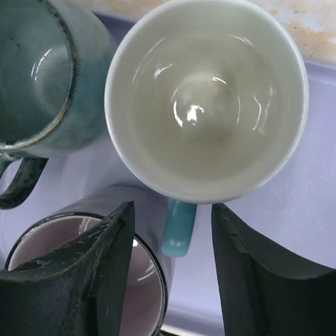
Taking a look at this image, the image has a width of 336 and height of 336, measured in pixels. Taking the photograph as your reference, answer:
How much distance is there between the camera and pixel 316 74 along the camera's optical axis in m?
0.21

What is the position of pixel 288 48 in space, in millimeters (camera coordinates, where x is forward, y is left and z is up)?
(112, -46, 45)

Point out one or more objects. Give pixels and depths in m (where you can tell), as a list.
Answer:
- purplish cup [149,297]
- grey-green cup [5,67]: 0.196 m
- white cup [208,97]

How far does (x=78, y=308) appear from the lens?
0.07 meters

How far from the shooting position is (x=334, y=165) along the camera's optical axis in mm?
214

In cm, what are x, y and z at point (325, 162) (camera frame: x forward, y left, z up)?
(21.5, -11.5, 0.4)

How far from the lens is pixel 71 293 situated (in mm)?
64

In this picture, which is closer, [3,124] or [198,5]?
[198,5]

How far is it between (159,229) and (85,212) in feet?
0.15

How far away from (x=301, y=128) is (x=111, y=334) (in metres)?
0.10

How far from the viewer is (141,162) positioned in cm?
13.0

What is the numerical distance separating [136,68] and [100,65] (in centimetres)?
3.5

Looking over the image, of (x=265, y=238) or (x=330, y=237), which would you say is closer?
(x=265, y=238)

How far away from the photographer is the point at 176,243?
0.15 meters

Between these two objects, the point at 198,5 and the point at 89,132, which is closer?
the point at 198,5

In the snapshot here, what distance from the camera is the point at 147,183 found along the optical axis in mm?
124

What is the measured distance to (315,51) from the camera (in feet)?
0.68

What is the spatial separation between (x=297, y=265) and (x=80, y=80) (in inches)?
4.79
